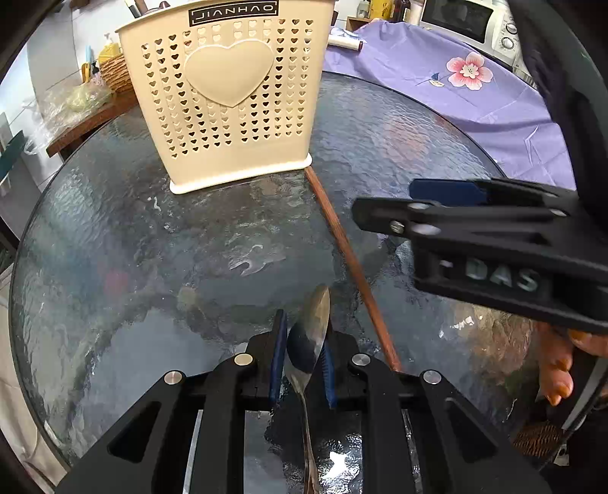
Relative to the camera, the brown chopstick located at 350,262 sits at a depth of 15.5cm.
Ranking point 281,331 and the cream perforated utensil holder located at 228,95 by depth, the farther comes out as the cream perforated utensil holder located at 228,95.
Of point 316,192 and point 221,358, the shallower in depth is point 221,358.
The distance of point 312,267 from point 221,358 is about 8.0cm.
